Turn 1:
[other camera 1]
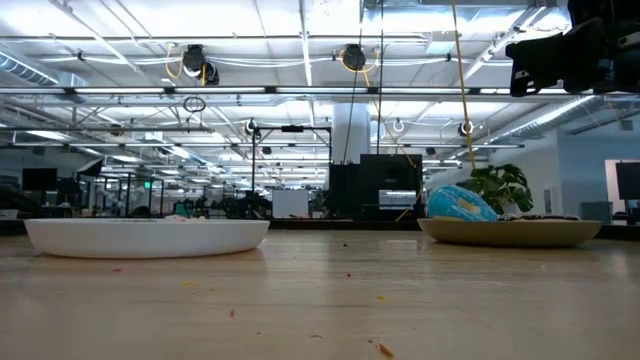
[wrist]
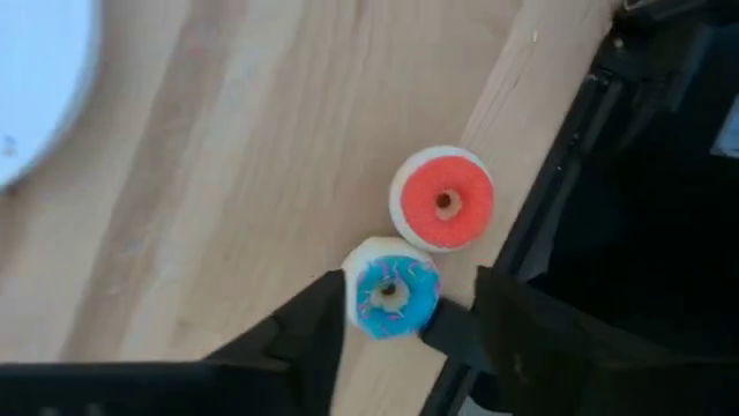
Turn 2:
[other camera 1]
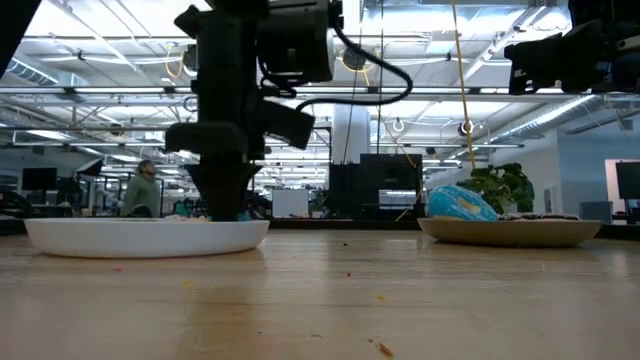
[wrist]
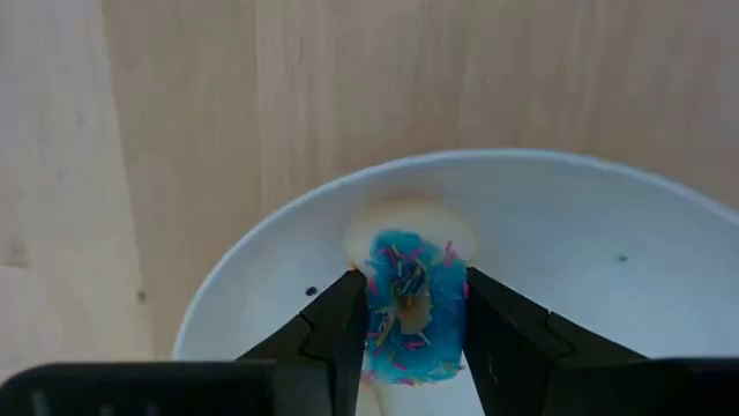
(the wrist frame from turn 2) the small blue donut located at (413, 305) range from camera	9.4 centimeters
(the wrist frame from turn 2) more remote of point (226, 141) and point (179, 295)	Point (179, 295)
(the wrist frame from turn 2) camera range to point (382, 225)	9.8 centimeters
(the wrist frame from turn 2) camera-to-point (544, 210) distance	10.1 centimeters
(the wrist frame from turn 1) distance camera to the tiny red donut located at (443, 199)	17.2 centimeters
